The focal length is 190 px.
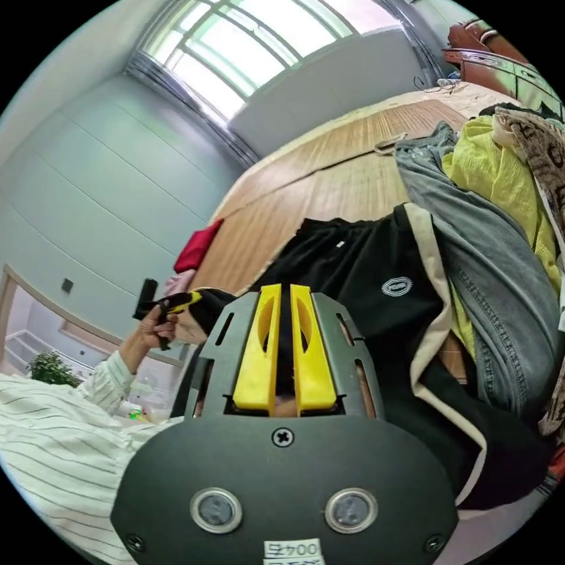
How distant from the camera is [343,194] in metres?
0.664

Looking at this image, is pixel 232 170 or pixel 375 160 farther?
pixel 232 170

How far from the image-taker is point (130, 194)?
65.25 inches

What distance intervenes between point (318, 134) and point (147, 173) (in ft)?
6.841

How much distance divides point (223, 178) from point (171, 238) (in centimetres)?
136.2

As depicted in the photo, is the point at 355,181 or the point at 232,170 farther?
the point at 232,170

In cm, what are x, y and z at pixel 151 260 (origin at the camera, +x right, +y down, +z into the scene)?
(-152.6, -27.9, 187.5)

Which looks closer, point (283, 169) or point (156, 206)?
point (283, 169)

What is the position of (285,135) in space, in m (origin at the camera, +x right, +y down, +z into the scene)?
(0.028, -2.189, 2.297)

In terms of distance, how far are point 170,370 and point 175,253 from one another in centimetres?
151.0

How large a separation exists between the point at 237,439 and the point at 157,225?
2542 mm

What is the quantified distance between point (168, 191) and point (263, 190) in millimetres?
1678

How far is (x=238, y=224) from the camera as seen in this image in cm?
113.9

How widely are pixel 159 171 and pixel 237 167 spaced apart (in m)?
1.406

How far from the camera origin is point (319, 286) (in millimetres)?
462

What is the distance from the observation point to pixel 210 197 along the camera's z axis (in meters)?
2.531

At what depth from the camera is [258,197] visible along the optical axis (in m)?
1.196

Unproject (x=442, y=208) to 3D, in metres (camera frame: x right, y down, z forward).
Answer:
(0.347, -0.168, 0.300)

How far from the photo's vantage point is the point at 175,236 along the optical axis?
2130 millimetres

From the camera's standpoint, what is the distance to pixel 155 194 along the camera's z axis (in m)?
1.915

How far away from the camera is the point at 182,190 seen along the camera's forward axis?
2.204m

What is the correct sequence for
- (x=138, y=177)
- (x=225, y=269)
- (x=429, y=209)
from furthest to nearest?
1. (x=138, y=177)
2. (x=225, y=269)
3. (x=429, y=209)

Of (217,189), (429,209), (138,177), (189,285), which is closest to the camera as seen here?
(429,209)
